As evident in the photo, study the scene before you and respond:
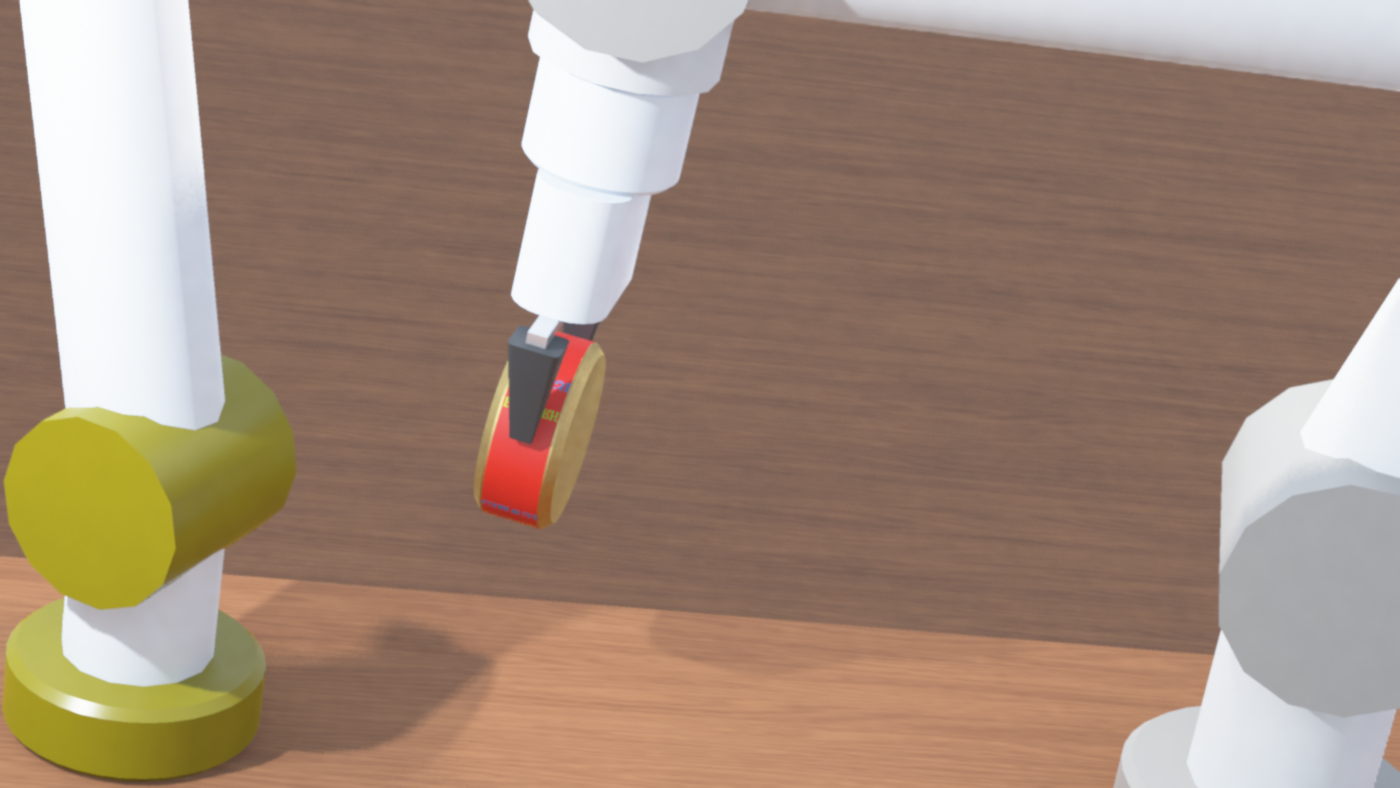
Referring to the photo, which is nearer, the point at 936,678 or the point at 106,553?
the point at 106,553

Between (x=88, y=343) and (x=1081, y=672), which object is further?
(x=1081, y=672)

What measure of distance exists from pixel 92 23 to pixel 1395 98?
15.240 feet

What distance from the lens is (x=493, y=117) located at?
15.233ft

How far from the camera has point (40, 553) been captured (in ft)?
3.980

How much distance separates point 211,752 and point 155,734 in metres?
0.029

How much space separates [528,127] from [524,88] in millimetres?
3578

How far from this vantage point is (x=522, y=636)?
4.589ft

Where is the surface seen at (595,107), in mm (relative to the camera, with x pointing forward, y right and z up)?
(1209, -42, 116)

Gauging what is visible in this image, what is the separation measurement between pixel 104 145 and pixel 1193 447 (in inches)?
113.81

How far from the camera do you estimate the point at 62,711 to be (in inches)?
48.13

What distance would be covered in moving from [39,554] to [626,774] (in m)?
0.272

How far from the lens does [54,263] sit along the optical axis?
118.6cm

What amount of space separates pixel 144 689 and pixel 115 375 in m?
0.140

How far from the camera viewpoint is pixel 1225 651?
4.192ft

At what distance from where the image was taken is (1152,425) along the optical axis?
12.957 ft

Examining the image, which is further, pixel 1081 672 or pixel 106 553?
pixel 1081 672

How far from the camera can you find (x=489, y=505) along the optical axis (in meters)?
1.288

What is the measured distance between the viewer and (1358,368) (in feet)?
3.997

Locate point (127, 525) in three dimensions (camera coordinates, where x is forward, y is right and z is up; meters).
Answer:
(1.189, -0.228, -0.052)

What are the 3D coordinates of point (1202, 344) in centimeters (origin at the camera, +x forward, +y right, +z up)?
(424.1, 71.5, 7.0)
